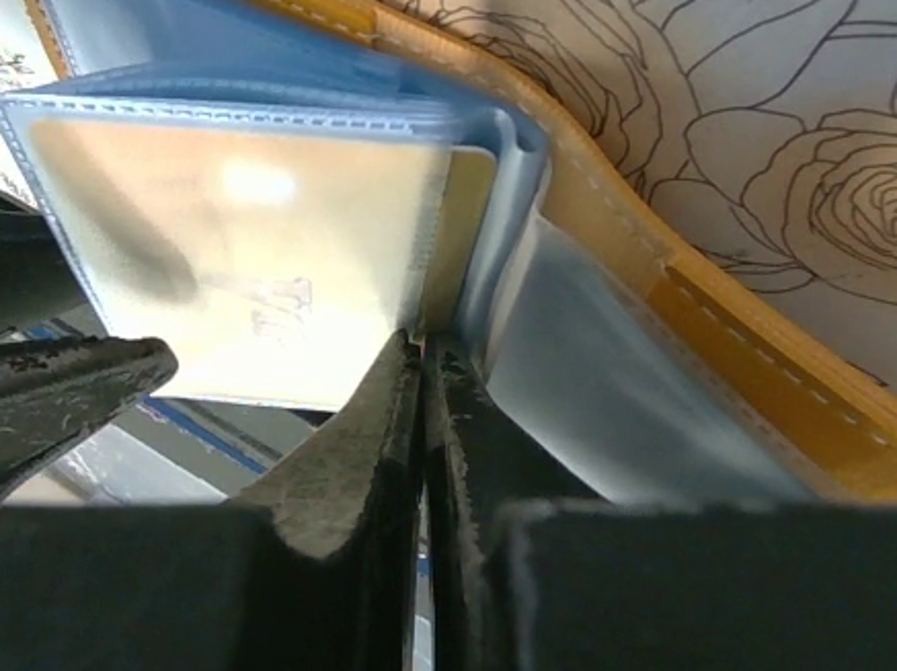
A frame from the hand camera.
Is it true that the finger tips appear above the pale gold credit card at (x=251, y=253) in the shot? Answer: No.
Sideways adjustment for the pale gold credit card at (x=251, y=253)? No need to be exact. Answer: Just about 24 mm left.
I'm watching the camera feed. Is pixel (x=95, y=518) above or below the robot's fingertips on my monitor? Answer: Pixel (x=95, y=518) appears below the robot's fingertips in the 2D image.
